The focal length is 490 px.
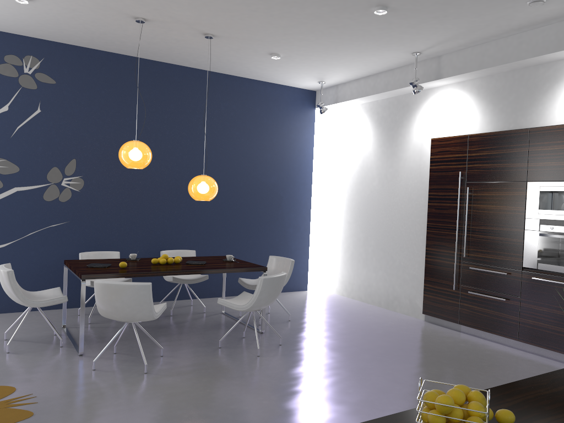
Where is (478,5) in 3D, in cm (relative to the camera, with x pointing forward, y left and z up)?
(463, -187, 195)

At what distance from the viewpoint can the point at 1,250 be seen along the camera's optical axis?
240 inches

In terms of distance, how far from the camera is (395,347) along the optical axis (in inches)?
212

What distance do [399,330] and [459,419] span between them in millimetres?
4891

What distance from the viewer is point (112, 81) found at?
6.72 metres

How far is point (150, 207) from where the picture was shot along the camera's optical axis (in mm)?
7072

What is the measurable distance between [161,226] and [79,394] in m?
3.58

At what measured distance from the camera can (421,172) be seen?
685 centimetres

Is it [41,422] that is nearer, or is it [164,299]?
[41,422]

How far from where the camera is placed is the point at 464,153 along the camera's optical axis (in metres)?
6.17

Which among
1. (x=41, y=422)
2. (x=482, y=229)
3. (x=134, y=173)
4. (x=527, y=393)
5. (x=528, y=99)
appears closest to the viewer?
(x=527, y=393)

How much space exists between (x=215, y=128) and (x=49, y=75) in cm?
238

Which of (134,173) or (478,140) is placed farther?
(134,173)

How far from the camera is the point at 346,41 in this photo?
584 centimetres

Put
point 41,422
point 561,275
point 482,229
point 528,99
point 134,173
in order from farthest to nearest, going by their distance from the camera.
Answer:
point 134,173 > point 482,229 > point 528,99 > point 561,275 > point 41,422

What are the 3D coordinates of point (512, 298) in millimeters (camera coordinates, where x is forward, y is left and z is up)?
(5573, -2630, -996)

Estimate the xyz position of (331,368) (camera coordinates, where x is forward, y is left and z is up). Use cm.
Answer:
(464, -47, -149)

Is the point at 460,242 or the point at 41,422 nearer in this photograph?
the point at 41,422

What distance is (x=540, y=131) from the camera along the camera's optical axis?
5346 mm

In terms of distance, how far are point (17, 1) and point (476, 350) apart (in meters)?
6.10

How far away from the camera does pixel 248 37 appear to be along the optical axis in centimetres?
583

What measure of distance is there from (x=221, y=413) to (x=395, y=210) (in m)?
4.52

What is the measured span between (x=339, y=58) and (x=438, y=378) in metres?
4.16
